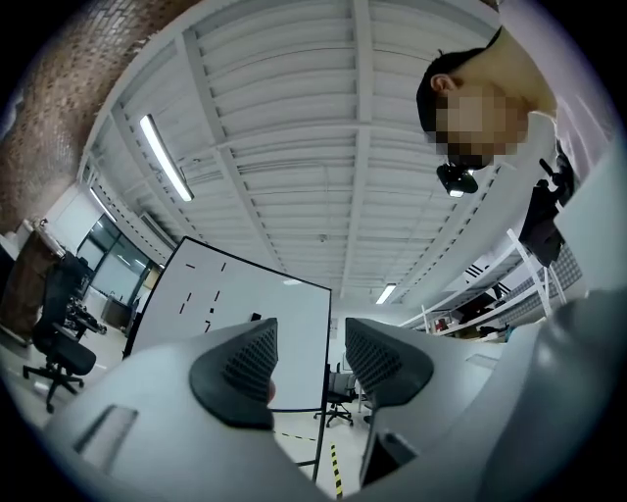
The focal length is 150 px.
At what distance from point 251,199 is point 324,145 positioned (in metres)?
1.310

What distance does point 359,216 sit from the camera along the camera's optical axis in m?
1.875

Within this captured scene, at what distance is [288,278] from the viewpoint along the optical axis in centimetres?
110.2

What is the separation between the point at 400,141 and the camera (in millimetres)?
1228

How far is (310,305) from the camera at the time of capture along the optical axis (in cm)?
107.0

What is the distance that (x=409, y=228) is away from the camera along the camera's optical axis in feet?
7.171

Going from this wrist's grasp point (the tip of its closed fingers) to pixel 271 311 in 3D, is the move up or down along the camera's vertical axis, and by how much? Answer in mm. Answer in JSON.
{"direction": "down", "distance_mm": 362}

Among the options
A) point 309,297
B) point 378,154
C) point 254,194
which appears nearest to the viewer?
point 309,297

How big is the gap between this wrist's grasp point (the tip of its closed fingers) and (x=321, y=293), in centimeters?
111.5

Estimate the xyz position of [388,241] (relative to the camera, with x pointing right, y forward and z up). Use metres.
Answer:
(1.349, 2.491, 0.121)

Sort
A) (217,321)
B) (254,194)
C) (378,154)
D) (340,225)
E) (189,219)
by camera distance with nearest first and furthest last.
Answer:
(217,321) → (378,154) → (254,194) → (340,225) → (189,219)

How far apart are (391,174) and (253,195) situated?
1881 millimetres

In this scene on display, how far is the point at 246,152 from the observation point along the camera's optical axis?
152.2cm

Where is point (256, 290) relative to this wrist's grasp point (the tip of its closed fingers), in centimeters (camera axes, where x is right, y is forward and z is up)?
(-39.1, 82.5, -23.0)

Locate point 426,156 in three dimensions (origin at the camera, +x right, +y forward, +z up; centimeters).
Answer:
(128.3, 127.2, 104.5)

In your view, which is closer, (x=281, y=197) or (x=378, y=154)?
(x=378, y=154)

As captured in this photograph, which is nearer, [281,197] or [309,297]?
[309,297]

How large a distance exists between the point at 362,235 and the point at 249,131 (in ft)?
7.267

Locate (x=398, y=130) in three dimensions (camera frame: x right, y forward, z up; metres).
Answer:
(0.753, 1.000, 1.044)

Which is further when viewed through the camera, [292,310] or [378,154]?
[378,154]

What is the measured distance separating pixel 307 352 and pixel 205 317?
0.678 m

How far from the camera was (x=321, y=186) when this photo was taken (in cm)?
182.1

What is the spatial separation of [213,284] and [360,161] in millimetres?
1635

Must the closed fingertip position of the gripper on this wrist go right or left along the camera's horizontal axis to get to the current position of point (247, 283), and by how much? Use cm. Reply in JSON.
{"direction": "left", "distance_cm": 45.0}

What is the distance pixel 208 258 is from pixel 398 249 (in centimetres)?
292.5

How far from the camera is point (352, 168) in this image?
5.174 feet

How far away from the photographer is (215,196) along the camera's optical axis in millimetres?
2076
